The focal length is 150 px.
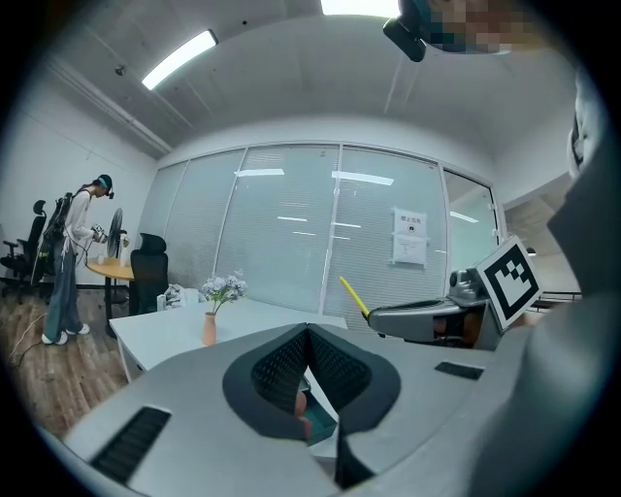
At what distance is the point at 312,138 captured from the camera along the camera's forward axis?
4.884ft

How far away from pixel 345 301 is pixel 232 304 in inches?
36.40

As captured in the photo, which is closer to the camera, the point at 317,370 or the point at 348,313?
the point at 317,370

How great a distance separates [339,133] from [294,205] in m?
1.077

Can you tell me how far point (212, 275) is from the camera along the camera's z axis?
53.73 inches

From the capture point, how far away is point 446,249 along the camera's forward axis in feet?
3.745

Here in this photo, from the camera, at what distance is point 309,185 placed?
137.4cm

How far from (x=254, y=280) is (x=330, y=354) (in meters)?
1.358

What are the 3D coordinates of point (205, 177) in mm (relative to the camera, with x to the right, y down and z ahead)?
(-1439, -957, 1619)

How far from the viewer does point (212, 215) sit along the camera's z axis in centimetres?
148.8

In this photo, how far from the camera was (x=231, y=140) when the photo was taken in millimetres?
1668

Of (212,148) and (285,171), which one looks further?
(212,148)

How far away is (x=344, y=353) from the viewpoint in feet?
0.204

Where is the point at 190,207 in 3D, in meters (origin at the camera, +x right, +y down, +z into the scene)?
(-1.592, -0.533, 1.577)

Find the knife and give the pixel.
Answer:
(354,297)

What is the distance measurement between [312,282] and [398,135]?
200.4cm

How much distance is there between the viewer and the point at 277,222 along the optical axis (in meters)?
1.353

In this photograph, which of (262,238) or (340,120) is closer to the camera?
(262,238)
